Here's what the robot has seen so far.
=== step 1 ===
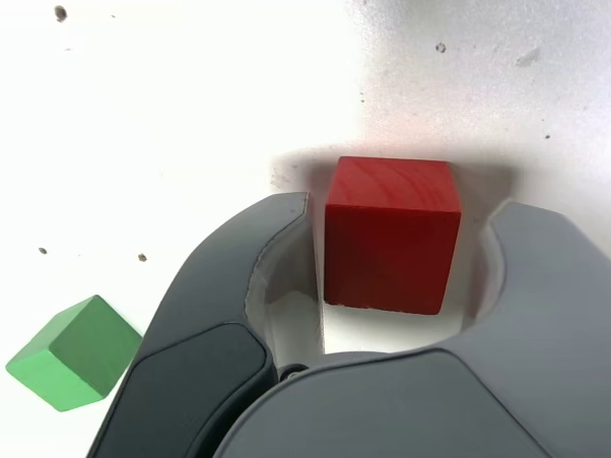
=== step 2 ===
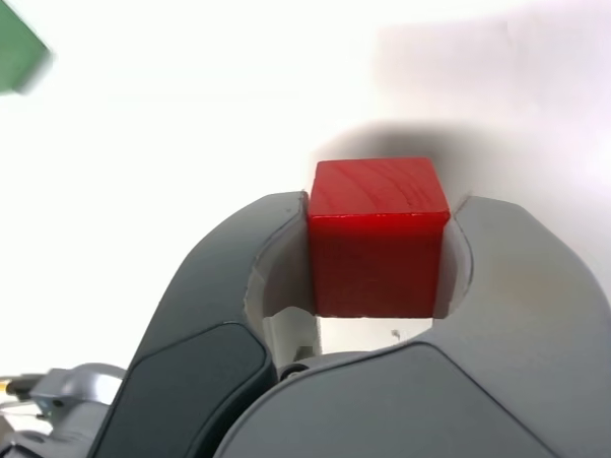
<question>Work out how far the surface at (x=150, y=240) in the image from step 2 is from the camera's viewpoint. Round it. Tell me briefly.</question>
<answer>28 cm from the camera.</answer>
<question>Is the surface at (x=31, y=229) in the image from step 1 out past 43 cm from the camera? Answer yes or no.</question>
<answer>No</answer>
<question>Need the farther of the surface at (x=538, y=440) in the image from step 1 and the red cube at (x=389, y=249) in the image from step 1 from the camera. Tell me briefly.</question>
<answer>It's the red cube at (x=389, y=249) in the image from step 1.</answer>
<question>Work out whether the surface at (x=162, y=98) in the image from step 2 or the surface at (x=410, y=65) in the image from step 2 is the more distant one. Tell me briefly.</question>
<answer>Looks like the surface at (x=162, y=98) in the image from step 2.</answer>
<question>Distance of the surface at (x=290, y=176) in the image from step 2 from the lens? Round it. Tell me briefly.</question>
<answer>Approximately 24 cm.</answer>
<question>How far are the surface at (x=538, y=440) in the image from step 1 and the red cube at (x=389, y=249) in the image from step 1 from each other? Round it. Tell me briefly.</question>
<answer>I'd say 8 cm.</answer>
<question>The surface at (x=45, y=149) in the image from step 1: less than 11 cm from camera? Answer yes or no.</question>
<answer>No</answer>
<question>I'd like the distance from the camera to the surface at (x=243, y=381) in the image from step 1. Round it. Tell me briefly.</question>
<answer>Maybe 6 cm.</answer>
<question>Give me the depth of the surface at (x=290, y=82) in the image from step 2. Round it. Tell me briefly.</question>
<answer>It's 21 cm away.</answer>
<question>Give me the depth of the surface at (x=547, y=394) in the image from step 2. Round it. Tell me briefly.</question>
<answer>Maybe 5 cm.</answer>
